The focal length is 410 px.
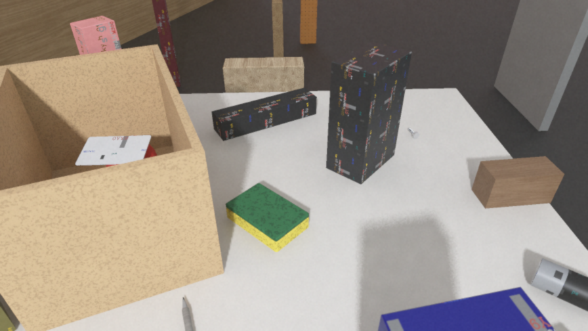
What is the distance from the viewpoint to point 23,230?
1.140 feet

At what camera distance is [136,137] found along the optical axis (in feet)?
1.84

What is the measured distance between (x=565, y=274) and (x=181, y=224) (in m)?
0.40

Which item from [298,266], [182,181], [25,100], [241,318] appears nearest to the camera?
[182,181]

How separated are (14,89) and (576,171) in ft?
7.46

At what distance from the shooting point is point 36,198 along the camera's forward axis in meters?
0.34

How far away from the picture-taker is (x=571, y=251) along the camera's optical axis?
1.642 ft

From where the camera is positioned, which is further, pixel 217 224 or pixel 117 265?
pixel 217 224

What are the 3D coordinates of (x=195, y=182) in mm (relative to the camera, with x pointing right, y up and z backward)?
(-93, -16, -390)

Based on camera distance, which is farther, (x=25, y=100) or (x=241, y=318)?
(x=25, y=100)

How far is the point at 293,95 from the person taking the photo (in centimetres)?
75.7

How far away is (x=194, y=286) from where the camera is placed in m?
0.46

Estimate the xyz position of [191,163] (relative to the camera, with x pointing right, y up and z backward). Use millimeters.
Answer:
(-94, 2, -377)

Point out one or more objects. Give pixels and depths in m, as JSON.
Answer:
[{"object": "box", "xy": [365, 109], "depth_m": 0.535}, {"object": "card", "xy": [113, 150], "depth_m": 0.544}, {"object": "sponge", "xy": [268, 216], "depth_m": 0.515}]

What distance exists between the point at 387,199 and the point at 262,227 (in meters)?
0.19

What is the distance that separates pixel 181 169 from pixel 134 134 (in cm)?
31.7

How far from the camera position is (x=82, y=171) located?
24.82 inches

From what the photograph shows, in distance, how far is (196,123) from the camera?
2.466 ft
